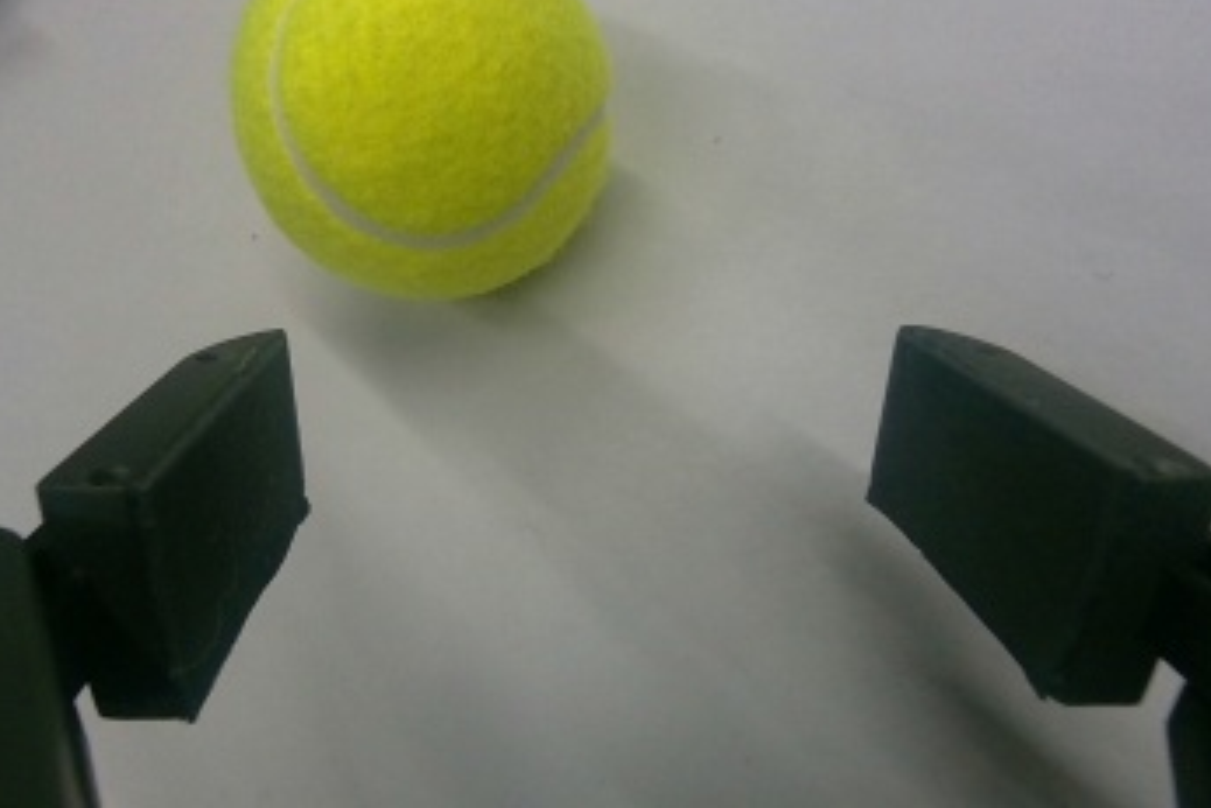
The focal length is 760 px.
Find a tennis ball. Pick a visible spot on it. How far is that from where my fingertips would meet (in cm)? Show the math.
Where the fingertips would meet: pixel (594, 432), depth ≈ 11.2 cm
Tennis ball: pixel (418, 75), depth ≈ 10.5 cm
Forward = object depth - fingertip depth = 10.5 - 11.2 = -0.7 cm
Right of the fingertips ≈ -2.5 cm
Down from the fingertips ≈ -5.0 cm
Distance = √(forward² + right² + down²) = √((-0.7)² + (-2.5)² + (-5.0)²) = 5.6 cm
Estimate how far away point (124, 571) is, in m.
0.065
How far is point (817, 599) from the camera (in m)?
0.113
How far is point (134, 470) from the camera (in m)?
0.066
